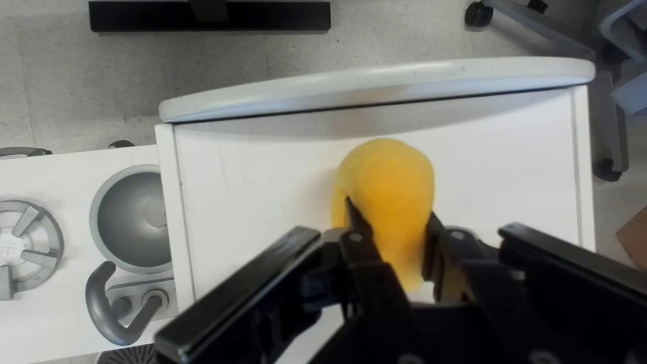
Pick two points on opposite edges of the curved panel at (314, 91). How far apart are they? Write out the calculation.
Real size ≈ 23.4 cm
Endpoints: (159, 106), (594, 65)
Size in the image = √((594 - 159)² + (106 - 65)²) = 437 px
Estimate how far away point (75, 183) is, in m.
0.542
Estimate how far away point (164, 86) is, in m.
0.966
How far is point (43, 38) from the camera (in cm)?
92.3
